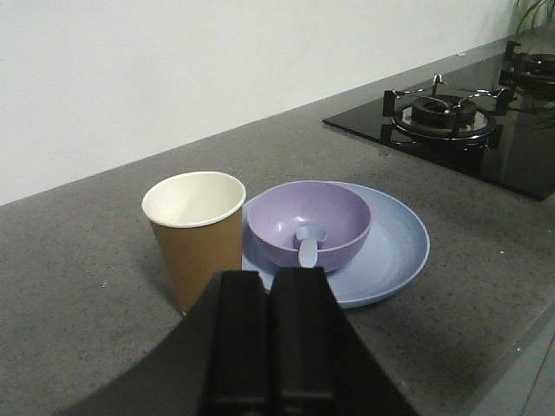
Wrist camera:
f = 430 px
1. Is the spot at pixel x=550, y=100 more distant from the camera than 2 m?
no
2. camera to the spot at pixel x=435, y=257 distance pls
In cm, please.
I'd estimate 47.6 cm.
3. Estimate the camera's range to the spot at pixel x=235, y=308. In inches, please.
About 3.9 in from the camera.
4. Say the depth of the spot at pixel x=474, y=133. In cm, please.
It's 71.5 cm away.
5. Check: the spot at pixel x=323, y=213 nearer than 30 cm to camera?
no
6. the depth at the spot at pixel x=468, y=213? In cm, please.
55.0 cm.
